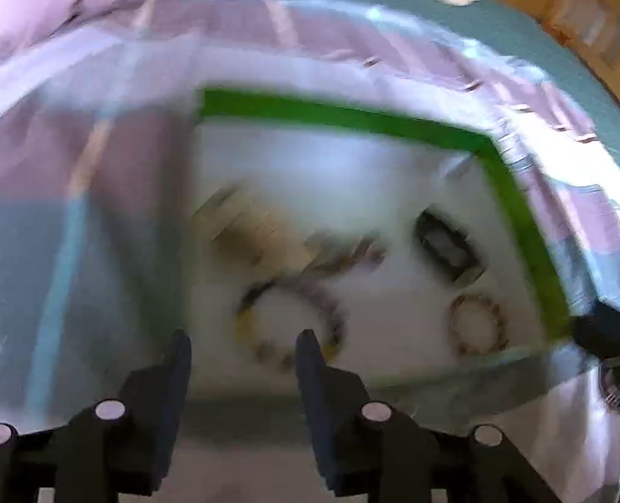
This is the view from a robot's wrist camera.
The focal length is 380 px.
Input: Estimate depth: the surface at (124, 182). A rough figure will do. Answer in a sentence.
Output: In camera coordinates, the surface at (124, 182) has a depth of 26 cm.
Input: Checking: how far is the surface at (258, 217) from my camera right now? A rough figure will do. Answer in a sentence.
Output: The estimated depth of the surface at (258, 217) from the camera is 21 cm.
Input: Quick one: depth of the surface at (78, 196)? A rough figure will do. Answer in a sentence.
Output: The depth of the surface at (78, 196) is 24 cm.
